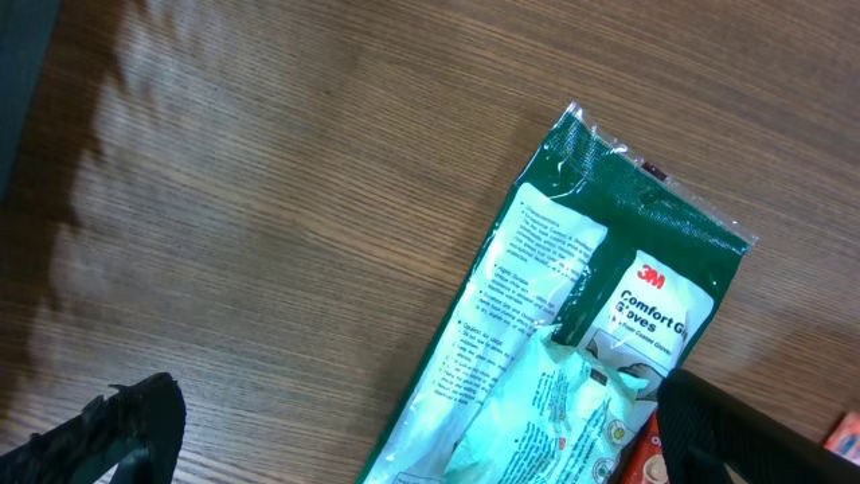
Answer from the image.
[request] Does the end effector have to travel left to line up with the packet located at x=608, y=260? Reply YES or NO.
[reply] NO.
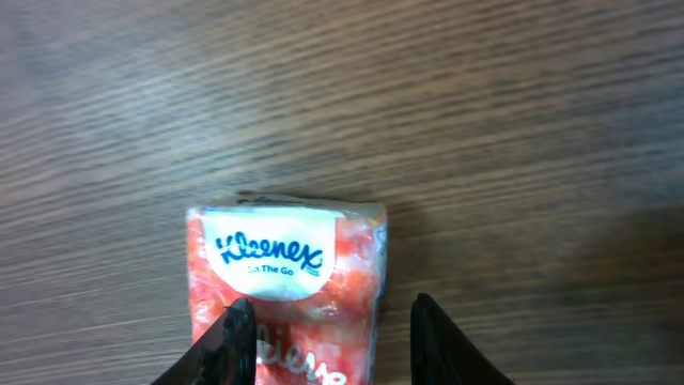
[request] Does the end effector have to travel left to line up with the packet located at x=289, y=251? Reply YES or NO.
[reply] YES.
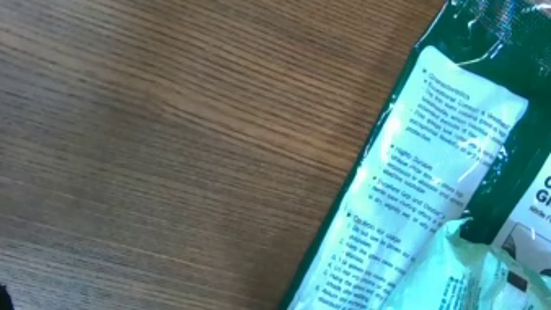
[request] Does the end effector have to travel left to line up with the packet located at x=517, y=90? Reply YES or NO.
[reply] NO.
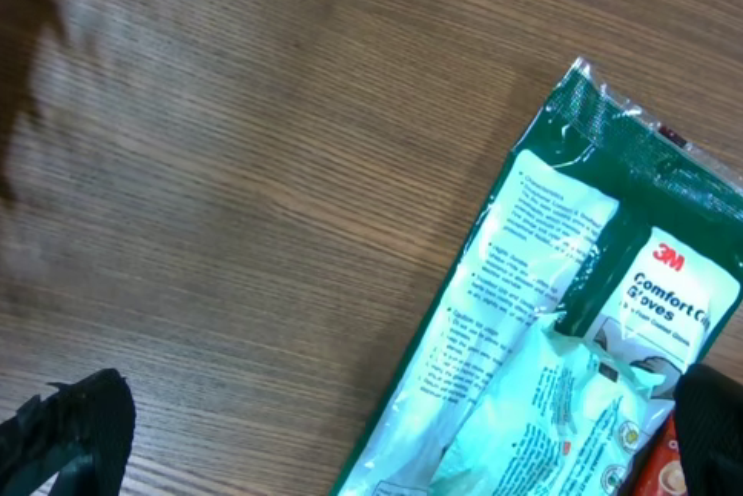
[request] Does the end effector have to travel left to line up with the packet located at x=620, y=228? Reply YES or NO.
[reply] NO.
